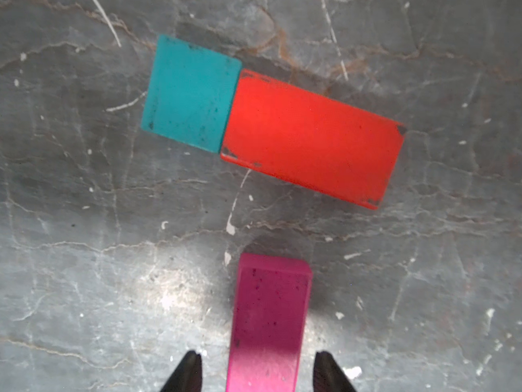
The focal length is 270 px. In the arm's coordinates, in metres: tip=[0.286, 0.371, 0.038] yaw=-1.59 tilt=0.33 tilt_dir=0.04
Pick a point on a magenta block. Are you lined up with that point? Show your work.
Magenta block: at (269, 330)
Where the gripper would land: (263, 347)
Gap right in the image ≈ 0.003 m
Gap up in the image ≈ 0.006 m
Image right, in the arm's axes = (cos(yaw), sin(yaw)) = (cos(-1.59), sin(-1.59)) = (-0.019, -1.000)
Image up, in the arm's axes = (-sin(yaw), cos(yaw)) = (1.000, -0.019)
Move = gap right × image right + gap up × image up = 0.003 × (-0.019, -1.000) + 0.006 × (1.000, -0.019) = (0.006, -0.003) m
Target = tip + move = (0.286, 0.371) + (0.006, -0.003) = (0.292, 0.368) m
Distance to move = √(0.006² + (-0.003)²) = 0.007 m
Lined up (within 0.02 m)? 0.007 < 0.02, so yes
